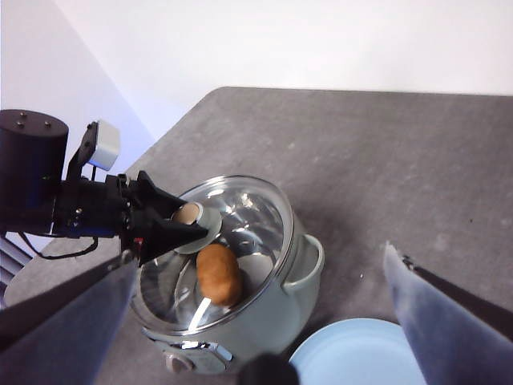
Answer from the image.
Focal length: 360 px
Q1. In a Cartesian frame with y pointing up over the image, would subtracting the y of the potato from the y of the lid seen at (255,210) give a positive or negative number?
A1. positive

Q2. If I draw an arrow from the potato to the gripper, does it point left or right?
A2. right

